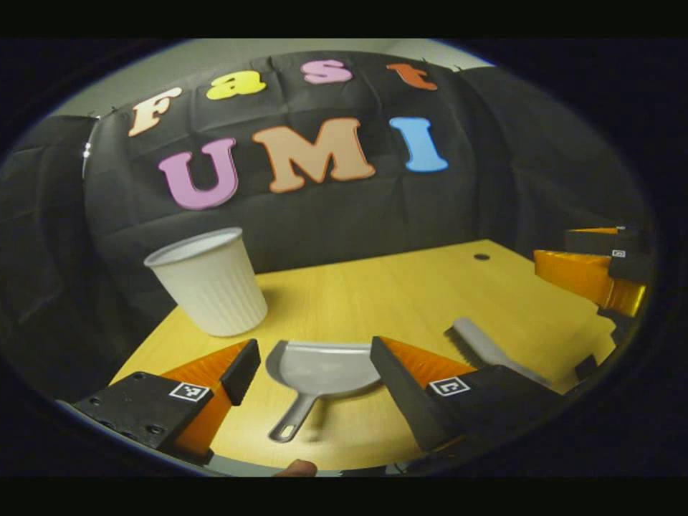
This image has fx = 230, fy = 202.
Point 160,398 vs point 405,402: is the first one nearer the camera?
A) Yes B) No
A
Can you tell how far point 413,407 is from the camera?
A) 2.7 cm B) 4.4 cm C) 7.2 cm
C
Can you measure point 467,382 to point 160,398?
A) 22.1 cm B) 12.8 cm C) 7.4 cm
B
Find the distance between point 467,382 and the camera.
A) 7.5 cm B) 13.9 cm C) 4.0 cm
A
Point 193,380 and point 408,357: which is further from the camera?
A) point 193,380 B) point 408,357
B
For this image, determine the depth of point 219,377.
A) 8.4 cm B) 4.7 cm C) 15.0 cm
A
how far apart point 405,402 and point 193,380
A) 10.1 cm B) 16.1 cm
A
